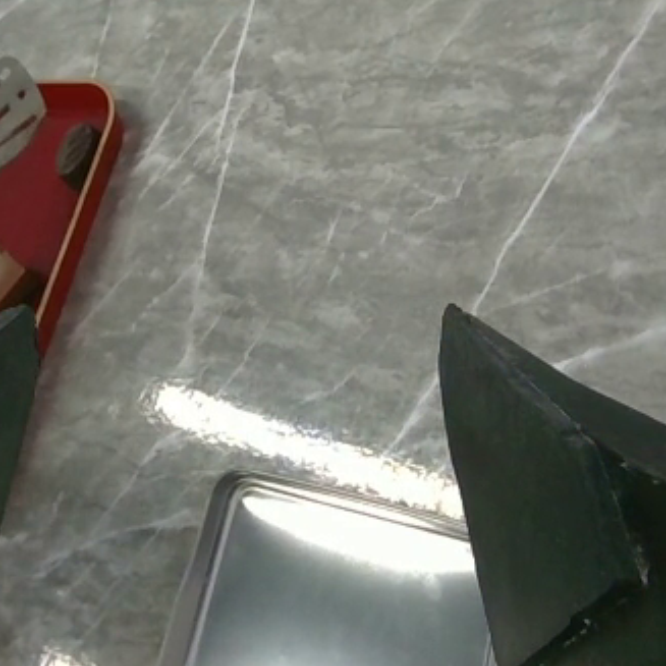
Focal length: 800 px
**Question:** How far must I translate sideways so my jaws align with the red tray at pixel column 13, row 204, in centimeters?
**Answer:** 13.9 centimeters left

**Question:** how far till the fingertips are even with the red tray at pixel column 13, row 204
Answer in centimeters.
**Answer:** Around 22.1 centimeters

